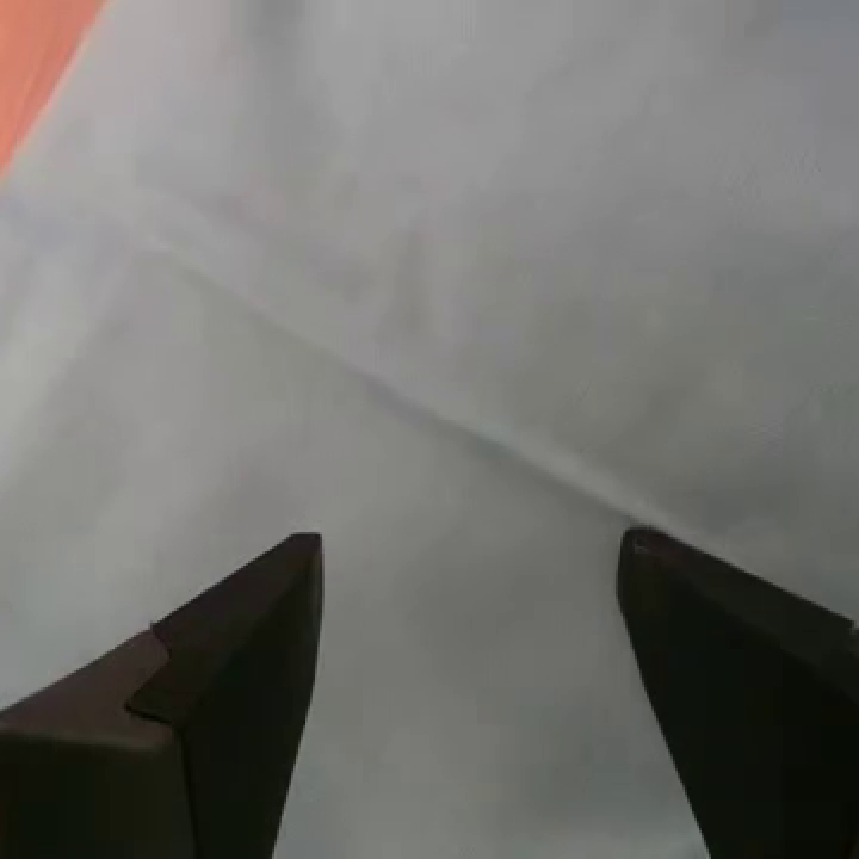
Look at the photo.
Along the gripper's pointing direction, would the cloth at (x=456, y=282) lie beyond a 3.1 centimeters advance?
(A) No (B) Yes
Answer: (B)
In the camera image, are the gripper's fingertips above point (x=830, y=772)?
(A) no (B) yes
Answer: (B)
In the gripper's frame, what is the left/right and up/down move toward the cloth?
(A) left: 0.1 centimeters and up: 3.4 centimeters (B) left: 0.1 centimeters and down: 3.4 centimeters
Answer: (A)
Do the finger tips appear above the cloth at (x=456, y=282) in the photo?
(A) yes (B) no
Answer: (B)
